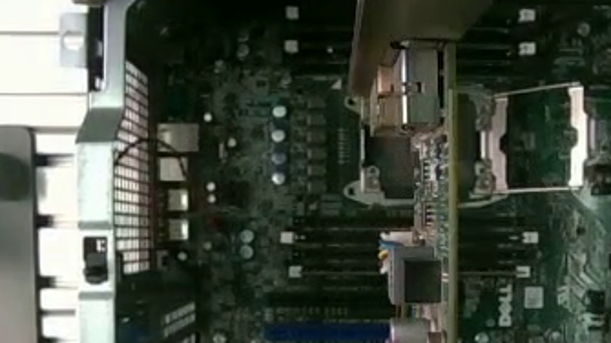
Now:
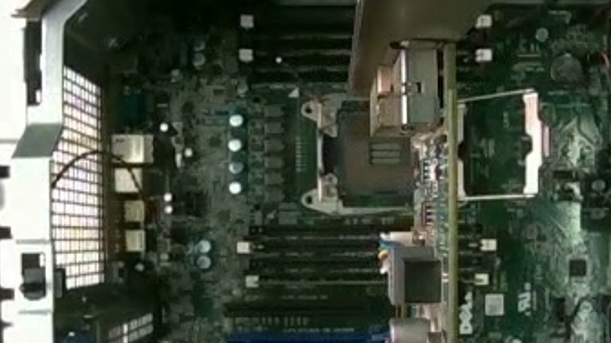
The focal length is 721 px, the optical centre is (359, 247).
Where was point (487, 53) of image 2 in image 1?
[531, 47]
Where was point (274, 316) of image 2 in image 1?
[315, 307]
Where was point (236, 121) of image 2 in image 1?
[279, 112]
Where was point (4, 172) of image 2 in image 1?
[45, 161]
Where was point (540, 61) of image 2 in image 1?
[582, 55]
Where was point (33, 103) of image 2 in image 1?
[93, 88]
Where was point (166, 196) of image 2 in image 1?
[209, 185]
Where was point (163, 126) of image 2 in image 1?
[207, 116]
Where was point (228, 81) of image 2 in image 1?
[272, 72]
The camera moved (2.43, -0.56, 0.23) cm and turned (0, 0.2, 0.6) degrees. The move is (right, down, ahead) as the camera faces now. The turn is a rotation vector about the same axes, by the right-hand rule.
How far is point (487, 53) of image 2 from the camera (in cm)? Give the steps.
In image 1: (531, 47)
Lens distortion: small
Without the rotation = (531, 47) rotated by (0, -0.2, -0.6) degrees = (526, 45)
Disparity in x = 526 - 487 = 39 px
Pixels from centre = 526 - 359 = 167 px
Depth = (focal length · move right - pixels from centre · move ahead) / disparity = (721 · 2.43 - 167 · 0.23) / 39 = (1752.03 - 38.41) / 39 = 1713.62 / 39 = 43.9 cm
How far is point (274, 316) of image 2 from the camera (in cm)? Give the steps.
In image 1: (315, 307)
Lens distortion: small
Without the rotation = (315, 307) rotated by (0, -0.2, -0.6) degrees = (313, 307)
Disparity in x = 313 - 274 = 39 px
Pixels from centre = 313 - 359 = -46 px
Depth = (focal length · move right - pixels from centre · move ahead) / disparity = (721 · 2.43 - (-46) · 0.23) / 39 = (1752.03 - (-10.58)) / 39 = 1762.61 / 39 = 45.2 cm
